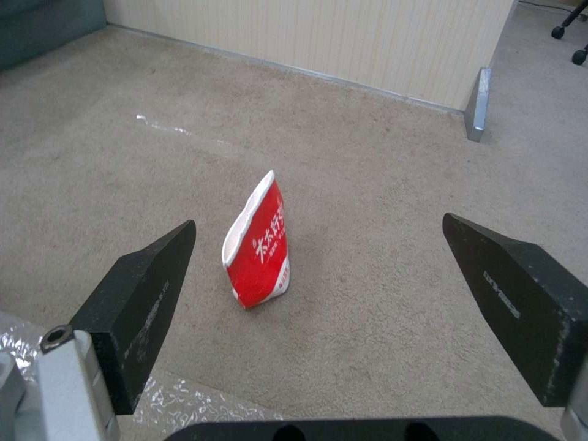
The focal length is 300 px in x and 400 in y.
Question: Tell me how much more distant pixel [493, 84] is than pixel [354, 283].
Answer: approximately 25.0 inches

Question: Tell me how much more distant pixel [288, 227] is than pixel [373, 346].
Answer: approximately 4.6 inches

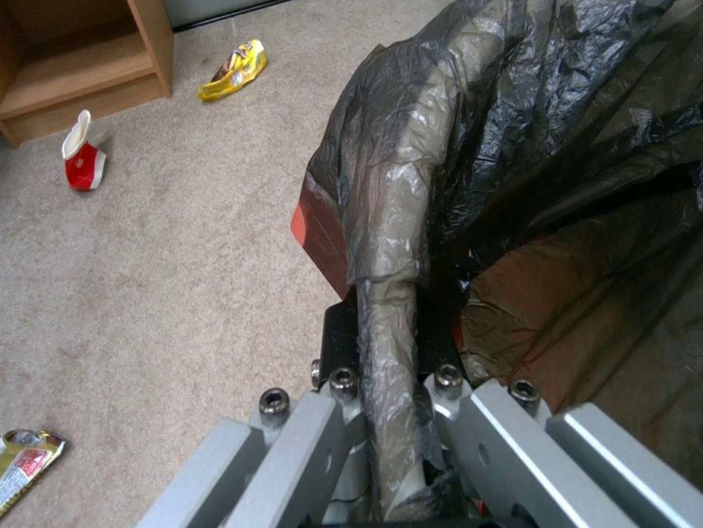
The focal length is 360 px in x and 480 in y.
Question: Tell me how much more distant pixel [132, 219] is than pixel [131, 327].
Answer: approximately 4.7 inches

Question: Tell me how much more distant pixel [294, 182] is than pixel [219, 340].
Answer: approximately 6.1 inches

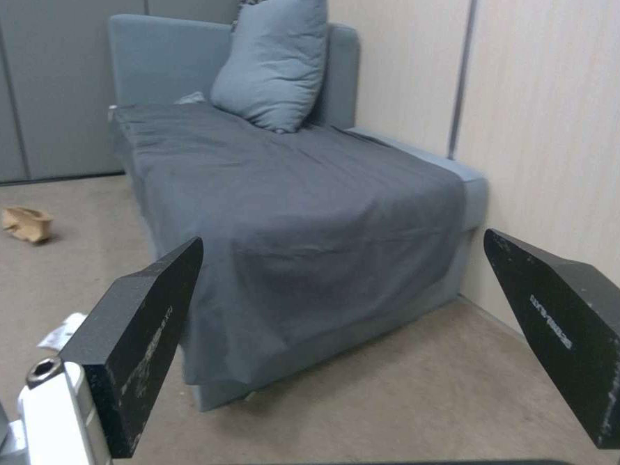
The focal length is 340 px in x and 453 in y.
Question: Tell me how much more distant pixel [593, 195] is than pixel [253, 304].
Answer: approximately 5.4 inches

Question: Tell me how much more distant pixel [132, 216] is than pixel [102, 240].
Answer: approximately 7.2 inches

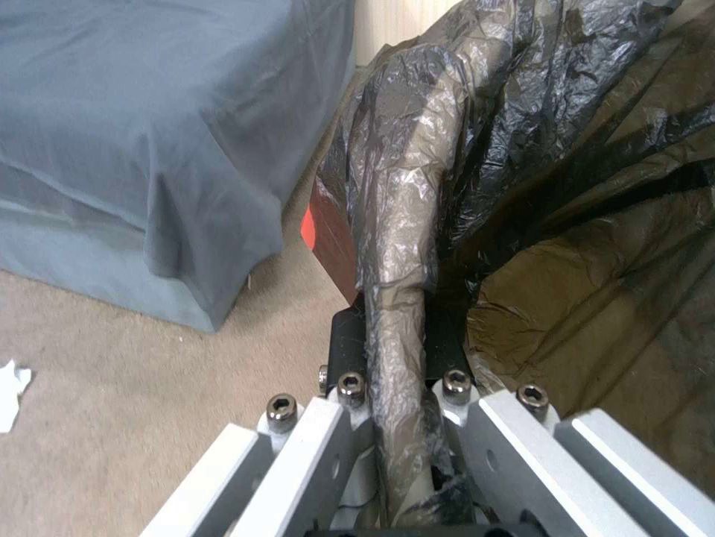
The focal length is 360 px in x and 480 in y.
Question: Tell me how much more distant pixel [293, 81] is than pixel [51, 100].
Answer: approximately 6.7 inches

